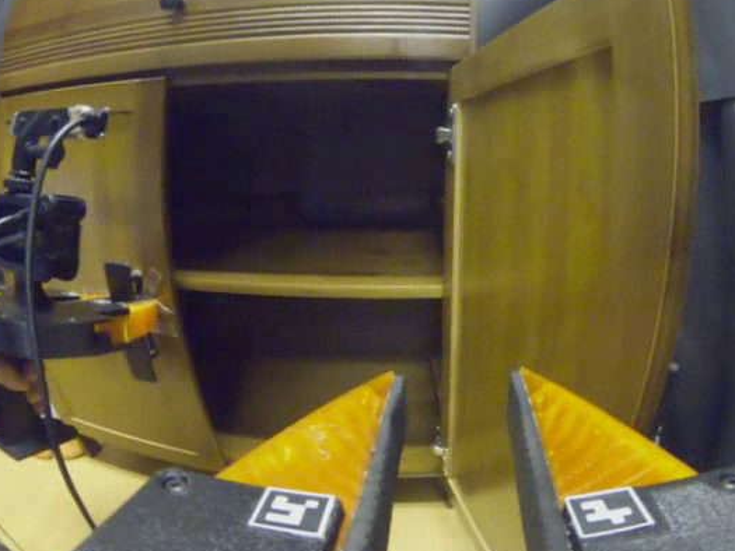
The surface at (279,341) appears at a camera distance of 85 centimetres.
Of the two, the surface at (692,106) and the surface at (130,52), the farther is the surface at (130,52).
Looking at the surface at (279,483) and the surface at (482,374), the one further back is the surface at (482,374).
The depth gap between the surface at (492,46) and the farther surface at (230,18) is 10 centimetres.
